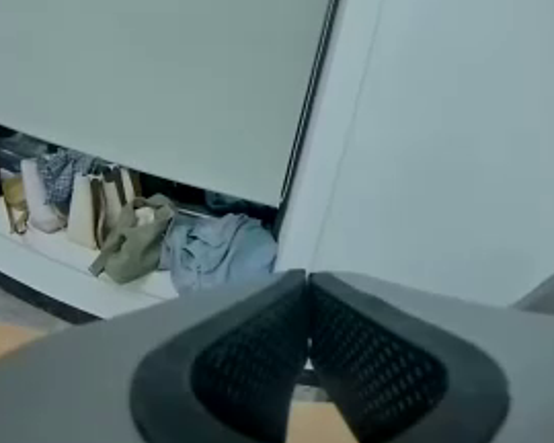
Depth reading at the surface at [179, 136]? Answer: It's 104.8 centimeters away.
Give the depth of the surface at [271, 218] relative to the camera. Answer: Somewhere near 126.5 centimeters.
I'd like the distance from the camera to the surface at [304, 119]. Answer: It's roughly 100.9 centimeters from the lens.
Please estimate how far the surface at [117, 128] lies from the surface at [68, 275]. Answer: Somewhere around 56.1 centimeters.
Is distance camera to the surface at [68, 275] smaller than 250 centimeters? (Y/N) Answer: Y
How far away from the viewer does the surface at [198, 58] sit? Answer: 93.9 centimeters, roughly.
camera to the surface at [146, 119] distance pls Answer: The camera is 102.9 centimeters from the surface at [146, 119].
